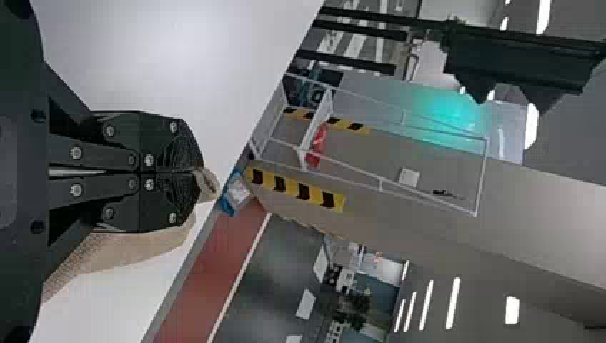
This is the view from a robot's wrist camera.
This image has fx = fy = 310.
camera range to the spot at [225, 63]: 1.5 ft.
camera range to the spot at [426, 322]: 22.6 ft.
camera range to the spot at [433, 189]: 6.9 ft.
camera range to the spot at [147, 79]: 1.1 ft.
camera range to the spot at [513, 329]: 10.7 ft.
